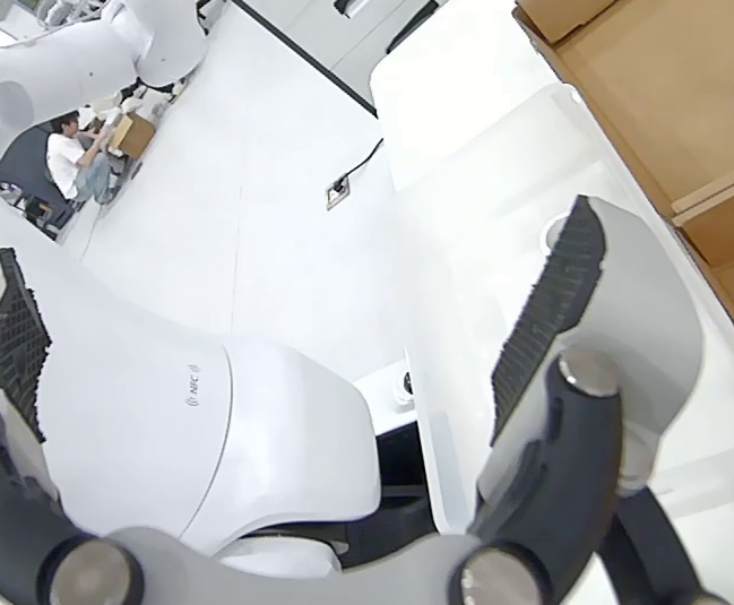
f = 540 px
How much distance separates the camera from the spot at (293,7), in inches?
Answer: 36.6 in.
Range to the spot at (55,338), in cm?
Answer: 38.8 cm.
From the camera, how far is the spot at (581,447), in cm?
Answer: 7.8 cm.
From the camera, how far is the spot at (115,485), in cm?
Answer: 41.4 cm.
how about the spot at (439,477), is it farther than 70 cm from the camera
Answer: No.
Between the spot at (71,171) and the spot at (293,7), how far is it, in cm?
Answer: 360.0 cm.
